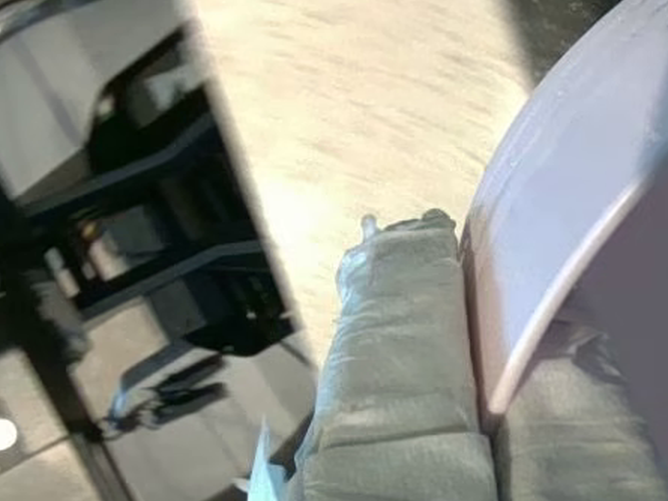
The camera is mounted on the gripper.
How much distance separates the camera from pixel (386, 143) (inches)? 12.0in
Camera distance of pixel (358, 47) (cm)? 30.4cm
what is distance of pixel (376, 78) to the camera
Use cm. 30.3cm
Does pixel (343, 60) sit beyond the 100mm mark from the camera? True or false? true
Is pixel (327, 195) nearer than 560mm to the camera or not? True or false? true
